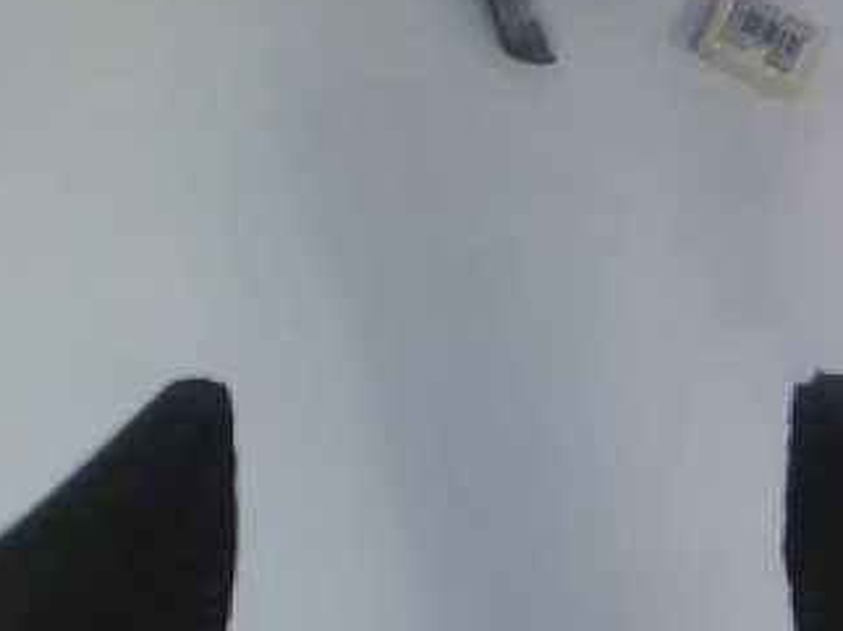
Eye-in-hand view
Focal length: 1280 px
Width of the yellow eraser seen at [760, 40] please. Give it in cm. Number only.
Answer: 3.3
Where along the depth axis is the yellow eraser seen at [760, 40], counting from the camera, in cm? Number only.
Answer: 35.8
